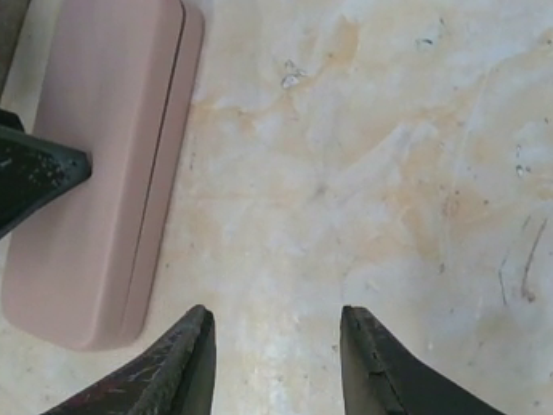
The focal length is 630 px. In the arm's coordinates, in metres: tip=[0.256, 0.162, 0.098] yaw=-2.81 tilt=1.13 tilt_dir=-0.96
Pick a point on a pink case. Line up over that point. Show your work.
Pink case: pixel (121, 76)
Spot straight below the gripper: (408, 328)
Error right in the picture ≈ -0.112 m
Error up in the picture ≈ 0.106 m
Picture right, in the arm's axes = (cos(yaw), sin(yaw)) = (cos(-2.81), sin(-2.81)) = (-0.946, -0.326)
Picture up, in the arm's axes = (-sin(yaw), cos(yaw)) = (0.326, -0.946)
Move = error right × picture right + error up × picture up = -0.112 × (-0.946, -0.326) + 0.106 × (0.326, -0.946) = (0.141, -0.064) m
Goal = tip + move = (0.256, 0.162) + (0.141, -0.064) = (0.397, 0.098) m
Distance to move = √(0.141² + (-0.064)²) = 0.155 m
Already lined up (within 0.02 m)? 0.155 ≥ 0.02, so no
